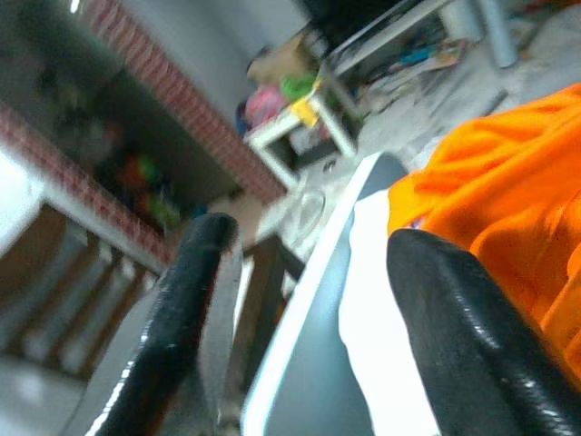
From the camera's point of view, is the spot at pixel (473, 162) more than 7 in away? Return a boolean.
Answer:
true
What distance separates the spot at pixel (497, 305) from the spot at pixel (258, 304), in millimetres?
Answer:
about 754 mm
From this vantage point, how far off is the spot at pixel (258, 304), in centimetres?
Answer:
about 78.9 cm
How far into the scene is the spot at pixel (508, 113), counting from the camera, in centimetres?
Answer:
about 29.0 cm
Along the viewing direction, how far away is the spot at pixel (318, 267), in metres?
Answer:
about 0.373 m
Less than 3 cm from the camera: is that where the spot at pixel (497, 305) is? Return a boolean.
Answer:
false
